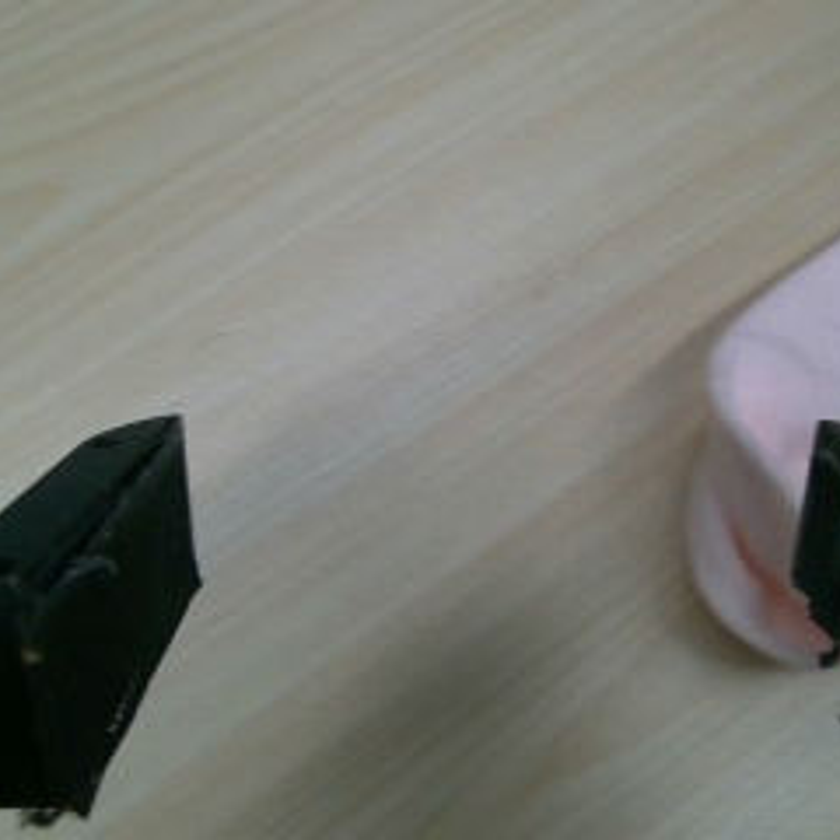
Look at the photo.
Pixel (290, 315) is 0.0 cm above the table.
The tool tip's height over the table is 4.3 cm.
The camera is 14.8 cm above the table.
